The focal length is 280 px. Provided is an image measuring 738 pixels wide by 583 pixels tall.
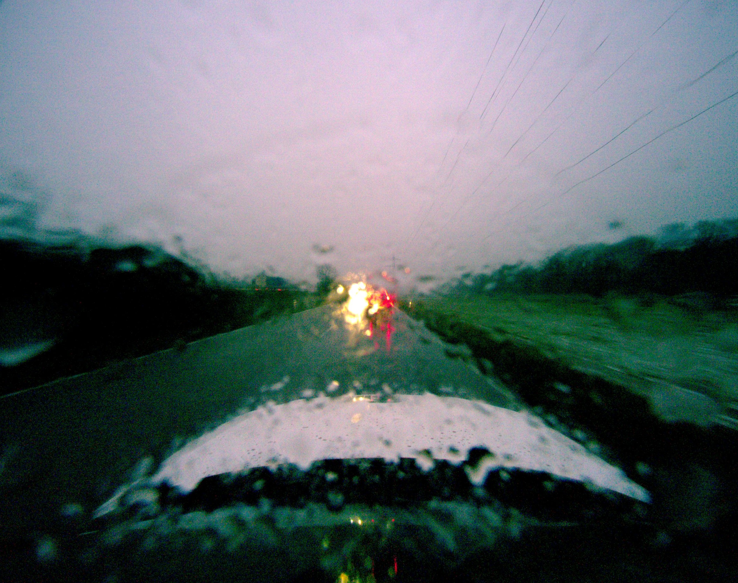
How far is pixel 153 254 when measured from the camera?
47.1ft

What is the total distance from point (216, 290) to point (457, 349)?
17.2 meters

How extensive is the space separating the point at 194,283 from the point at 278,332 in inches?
302

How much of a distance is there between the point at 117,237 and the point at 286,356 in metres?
13.9

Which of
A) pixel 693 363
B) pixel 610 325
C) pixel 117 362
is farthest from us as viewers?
pixel 610 325

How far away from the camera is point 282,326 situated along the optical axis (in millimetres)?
12394

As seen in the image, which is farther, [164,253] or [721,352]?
[721,352]

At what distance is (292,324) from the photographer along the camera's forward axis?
13118 millimetres

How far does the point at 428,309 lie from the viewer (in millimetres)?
18625

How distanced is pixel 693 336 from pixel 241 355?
33.7 m

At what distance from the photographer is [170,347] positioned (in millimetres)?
8207

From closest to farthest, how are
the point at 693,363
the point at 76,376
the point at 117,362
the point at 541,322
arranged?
the point at 76,376 → the point at 117,362 → the point at 693,363 → the point at 541,322

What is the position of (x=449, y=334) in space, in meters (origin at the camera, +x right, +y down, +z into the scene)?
(2.50, 1.45, 9.14)

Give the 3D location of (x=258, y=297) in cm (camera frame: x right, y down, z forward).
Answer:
(-1698, 113, 4053)

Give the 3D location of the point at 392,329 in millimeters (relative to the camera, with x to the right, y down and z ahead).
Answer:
(1164, 2431, 17341)

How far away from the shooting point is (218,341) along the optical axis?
9.03m

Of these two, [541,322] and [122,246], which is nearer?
[122,246]

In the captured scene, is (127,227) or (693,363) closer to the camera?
(127,227)

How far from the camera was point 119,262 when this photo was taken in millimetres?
11759

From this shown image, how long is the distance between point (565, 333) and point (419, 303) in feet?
47.4

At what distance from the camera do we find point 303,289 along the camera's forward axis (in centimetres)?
2307

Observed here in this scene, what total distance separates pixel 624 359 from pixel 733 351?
7999 millimetres

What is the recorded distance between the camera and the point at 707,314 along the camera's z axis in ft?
118
